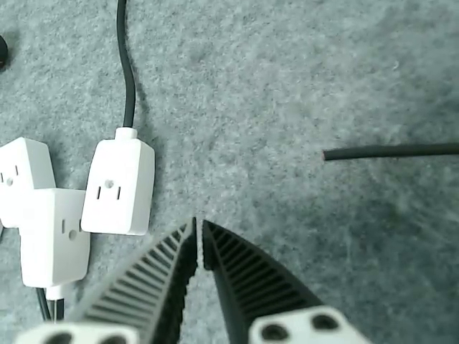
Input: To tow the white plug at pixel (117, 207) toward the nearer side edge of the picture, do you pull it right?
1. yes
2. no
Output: 2
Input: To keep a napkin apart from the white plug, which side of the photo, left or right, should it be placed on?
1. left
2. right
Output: 2
